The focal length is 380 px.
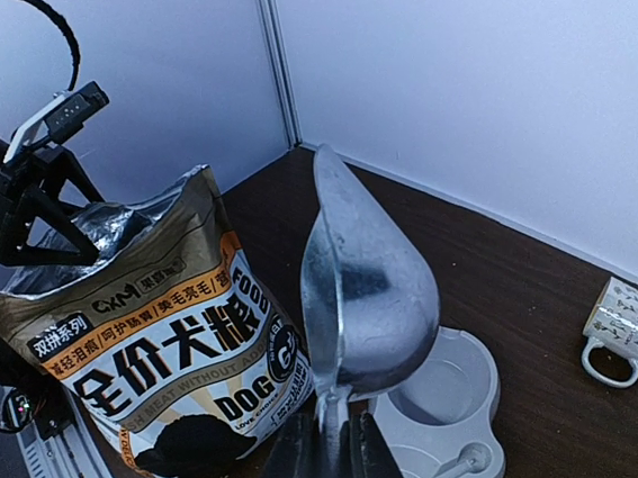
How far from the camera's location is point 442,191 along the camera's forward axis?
0.707 metres

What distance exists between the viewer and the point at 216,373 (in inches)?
11.54

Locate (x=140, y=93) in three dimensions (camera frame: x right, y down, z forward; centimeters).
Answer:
(-34.4, -27.4, 63.9)

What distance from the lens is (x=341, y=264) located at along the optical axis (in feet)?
0.319

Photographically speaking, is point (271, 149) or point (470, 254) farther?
point (271, 149)

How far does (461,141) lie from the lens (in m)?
0.623

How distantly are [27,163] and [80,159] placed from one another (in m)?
0.425

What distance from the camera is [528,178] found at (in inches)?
22.24

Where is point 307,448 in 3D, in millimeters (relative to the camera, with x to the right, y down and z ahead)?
(-3, 45, 73)

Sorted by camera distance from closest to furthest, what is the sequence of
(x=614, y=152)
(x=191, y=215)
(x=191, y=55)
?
(x=191, y=215)
(x=614, y=152)
(x=191, y=55)

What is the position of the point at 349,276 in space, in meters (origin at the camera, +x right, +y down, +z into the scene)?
(0.008, 0.009, 0.096)

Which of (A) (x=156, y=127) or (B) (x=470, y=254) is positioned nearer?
(B) (x=470, y=254)

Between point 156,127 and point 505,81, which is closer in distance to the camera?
point 505,81

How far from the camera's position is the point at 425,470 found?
1.091ft

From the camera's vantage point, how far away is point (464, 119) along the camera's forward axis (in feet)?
1.956

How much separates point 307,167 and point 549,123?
51.6 centimetres

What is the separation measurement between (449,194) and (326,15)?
1.405ft

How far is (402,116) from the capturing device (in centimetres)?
68.8

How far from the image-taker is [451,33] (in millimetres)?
517

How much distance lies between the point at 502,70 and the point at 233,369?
53.9 centimetres

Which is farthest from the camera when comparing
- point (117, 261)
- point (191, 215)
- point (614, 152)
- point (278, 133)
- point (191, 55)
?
point (278, 133)

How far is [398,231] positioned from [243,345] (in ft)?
0.698

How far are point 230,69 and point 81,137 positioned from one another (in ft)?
1.155
